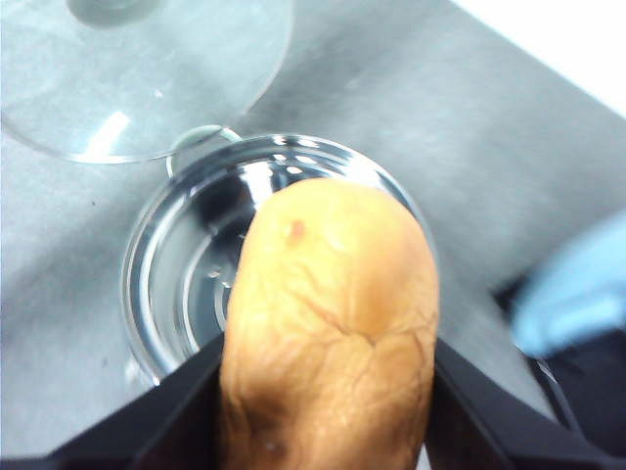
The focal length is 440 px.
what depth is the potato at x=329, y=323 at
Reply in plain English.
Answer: I'd say 3.1 inches.
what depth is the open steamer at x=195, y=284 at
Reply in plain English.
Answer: I'd say 15.5 inches.
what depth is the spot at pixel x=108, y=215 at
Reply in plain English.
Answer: I'd say 19.4 inches.
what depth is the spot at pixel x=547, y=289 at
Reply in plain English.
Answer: I'd say 14.7 inches.
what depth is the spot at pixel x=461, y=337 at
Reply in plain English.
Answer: I'd say 18.0 inches.
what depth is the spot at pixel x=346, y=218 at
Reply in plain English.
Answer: I'd say 3.5 inches.
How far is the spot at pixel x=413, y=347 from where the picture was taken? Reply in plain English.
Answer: 3.3 inches or so.
